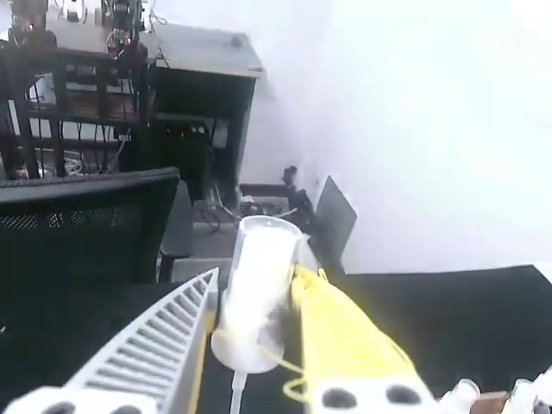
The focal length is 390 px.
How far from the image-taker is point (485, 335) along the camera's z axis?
1.976 ft

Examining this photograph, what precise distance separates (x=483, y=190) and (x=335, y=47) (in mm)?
1077

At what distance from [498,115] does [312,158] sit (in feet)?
3.756

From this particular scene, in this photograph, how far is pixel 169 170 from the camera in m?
0.441

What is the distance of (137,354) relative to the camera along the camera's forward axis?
0.282ft

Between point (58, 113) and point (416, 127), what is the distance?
1.159 meters

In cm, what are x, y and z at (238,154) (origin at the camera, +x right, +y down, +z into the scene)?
(-15.3, -27.6, 220.7)

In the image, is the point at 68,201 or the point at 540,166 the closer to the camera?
the point at 68,201

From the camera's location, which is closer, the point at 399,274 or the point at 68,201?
the point at 68,201

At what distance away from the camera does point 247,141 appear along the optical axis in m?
2.159

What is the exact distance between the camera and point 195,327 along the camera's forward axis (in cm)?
9.7

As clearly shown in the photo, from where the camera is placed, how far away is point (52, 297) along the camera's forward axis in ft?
1.703

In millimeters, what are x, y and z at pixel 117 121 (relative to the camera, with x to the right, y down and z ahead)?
(-508, -284, 1352)

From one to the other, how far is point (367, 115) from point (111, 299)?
1.180 meters

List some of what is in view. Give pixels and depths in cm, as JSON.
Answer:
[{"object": "dark equipment cabinet", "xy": [203, 129], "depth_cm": 207.2}, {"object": "white wall", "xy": [431, 122], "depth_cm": 110.6}]

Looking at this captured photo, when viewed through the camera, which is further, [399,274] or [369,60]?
[369,60]

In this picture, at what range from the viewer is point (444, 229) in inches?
41.10

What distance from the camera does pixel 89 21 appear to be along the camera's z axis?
4.933ft
